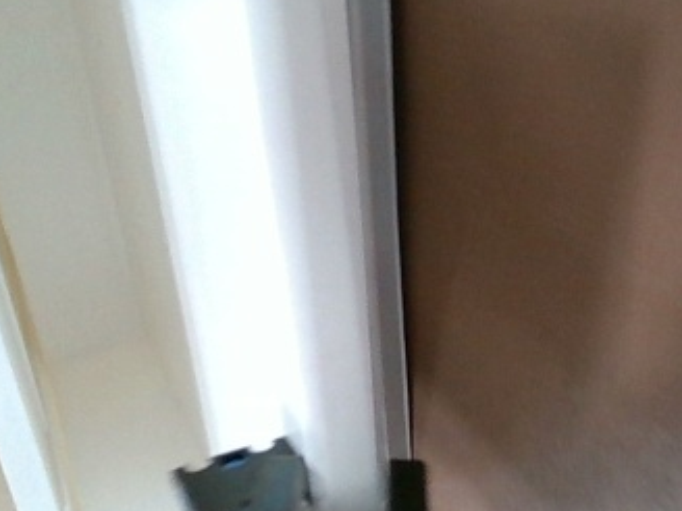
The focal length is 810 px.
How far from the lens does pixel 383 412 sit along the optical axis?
1.138 feet

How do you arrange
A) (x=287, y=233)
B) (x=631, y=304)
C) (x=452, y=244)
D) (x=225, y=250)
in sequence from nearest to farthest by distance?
(x=287, y=233) → (x=631, y=304) → (x=225, y=250) → (x=452, y=244)

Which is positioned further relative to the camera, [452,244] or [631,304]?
[452,244]

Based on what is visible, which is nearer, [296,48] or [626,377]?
[296,48]

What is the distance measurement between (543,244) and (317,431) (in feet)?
0.339

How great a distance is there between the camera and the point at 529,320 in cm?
25.5

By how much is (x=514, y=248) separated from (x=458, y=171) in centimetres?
3.7

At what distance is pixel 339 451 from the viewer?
16.9cm

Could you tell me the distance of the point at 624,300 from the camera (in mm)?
209

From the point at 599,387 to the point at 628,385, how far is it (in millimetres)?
13

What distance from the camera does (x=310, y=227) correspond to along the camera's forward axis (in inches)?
6.91

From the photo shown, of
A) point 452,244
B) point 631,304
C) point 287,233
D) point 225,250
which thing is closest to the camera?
point 287,233

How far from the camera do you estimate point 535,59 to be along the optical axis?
8.66 inches

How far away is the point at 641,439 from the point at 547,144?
0.085 meters

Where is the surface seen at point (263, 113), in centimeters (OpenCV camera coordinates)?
(-1.7, -3.2, 18.0)

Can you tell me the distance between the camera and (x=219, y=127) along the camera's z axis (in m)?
0.226

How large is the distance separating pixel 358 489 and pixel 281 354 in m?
0.033

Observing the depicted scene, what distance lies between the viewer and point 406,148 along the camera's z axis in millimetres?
303

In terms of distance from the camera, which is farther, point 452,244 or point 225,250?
point 452,244

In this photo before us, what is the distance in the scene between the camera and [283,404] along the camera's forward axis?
16.8 centimetres

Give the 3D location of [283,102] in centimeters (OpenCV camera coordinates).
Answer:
(-1.3, -3.5, 18.3)

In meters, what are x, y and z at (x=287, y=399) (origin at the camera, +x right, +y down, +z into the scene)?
(-0.011, 0.029, 0.167)

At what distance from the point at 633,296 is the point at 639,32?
67 millimetres
